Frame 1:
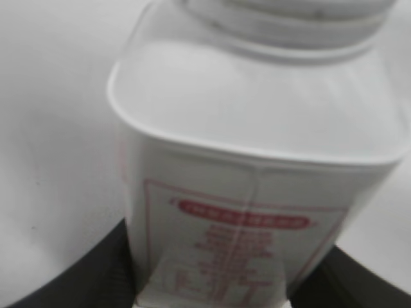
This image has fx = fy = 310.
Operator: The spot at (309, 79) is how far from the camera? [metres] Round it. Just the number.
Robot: 0.21
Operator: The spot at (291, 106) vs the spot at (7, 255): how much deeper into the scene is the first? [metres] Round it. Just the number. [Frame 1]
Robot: 0.08
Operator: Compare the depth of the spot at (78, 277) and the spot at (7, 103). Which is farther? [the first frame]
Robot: spot at (7, 103)
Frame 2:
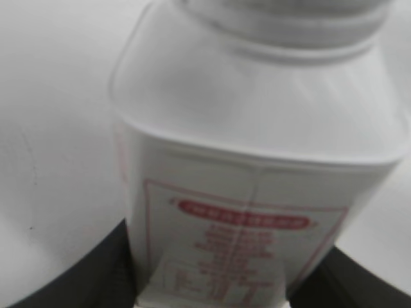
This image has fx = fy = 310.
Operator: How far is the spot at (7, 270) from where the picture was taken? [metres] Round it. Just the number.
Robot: 0.11
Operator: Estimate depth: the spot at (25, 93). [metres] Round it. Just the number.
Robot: 0.17
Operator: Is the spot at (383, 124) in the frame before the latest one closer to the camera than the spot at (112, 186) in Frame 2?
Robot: No.
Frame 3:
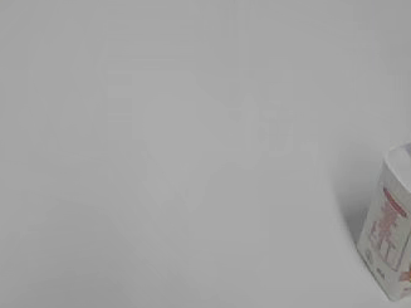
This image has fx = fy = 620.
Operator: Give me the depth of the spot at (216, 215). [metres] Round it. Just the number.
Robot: 0.46
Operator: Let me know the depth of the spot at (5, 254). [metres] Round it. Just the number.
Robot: 0.44
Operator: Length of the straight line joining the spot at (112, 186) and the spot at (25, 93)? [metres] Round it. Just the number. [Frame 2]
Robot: 0.08
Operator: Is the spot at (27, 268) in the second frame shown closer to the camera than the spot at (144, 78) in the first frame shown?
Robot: Yes.
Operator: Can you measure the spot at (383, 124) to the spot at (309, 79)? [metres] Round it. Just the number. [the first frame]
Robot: 0.05
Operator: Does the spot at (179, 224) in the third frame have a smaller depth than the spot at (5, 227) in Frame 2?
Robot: No.
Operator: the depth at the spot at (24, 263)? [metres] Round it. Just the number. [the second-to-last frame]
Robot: 0.11
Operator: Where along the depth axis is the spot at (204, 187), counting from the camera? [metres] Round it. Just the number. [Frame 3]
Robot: 0.48
